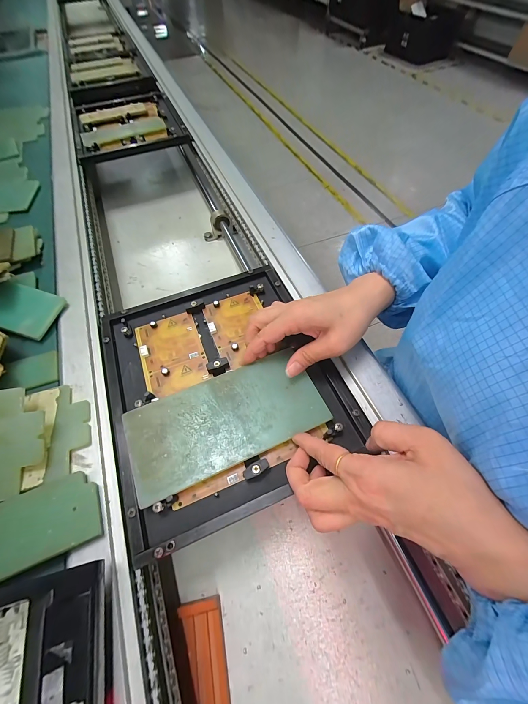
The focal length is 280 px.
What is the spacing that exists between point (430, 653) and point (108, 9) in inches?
95.58

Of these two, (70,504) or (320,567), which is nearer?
(70,504)

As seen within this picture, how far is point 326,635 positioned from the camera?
0.281m

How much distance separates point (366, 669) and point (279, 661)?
84 millimetres

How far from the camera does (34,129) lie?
1.976 ft

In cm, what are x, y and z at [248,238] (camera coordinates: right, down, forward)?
(-2.5, -18.3, 44.8)

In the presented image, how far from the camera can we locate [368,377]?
29.8 cm

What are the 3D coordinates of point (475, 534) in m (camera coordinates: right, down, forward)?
(0.128, 0.110, 0.168)

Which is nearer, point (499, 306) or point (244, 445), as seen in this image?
point (499, 306)

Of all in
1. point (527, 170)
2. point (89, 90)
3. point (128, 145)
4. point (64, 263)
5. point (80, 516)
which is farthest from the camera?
point (89, 90)

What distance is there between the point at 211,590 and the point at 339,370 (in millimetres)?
276

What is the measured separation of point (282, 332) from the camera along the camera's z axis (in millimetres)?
274

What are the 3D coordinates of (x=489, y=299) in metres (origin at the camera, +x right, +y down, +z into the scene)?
(0.149, -0.034, 0.183)

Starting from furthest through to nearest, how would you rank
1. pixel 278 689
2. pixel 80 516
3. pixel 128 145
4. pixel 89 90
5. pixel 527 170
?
pixel 89 90 > pixel 128 145 > pixel 278 689 > pixel 80 516 > pixel 527 170

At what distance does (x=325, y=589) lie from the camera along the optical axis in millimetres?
299

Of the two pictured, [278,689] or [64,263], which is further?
[64,263]

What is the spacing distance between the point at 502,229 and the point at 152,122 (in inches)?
29.68

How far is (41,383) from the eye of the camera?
0.305 meters

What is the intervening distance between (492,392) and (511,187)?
0.123 meters

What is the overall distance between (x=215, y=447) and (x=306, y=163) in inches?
79.60

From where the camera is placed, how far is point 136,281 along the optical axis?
531mm

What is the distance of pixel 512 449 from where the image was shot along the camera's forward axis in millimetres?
158

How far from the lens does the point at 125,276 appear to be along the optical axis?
53.6 centimetres
